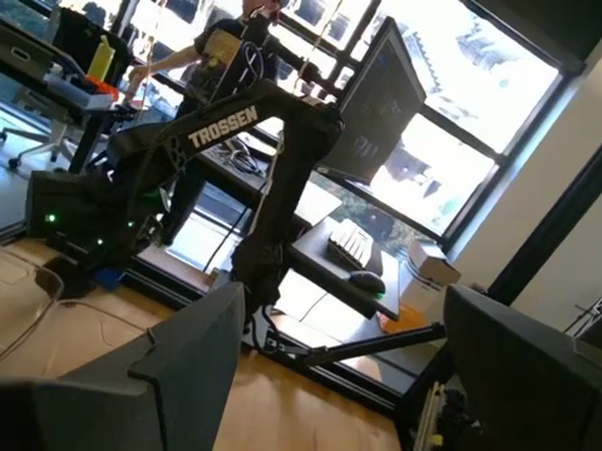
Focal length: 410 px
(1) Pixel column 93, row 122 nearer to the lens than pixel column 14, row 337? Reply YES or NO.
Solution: NO.
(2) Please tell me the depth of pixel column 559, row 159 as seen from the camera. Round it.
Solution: 312 cm.
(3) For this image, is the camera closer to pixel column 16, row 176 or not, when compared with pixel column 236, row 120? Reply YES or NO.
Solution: NO.
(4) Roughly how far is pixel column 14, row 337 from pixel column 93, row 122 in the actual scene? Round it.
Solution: 191 cm.
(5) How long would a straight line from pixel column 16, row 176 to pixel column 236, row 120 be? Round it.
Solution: 266 cm.
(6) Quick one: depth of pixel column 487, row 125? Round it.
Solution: 339 cm.
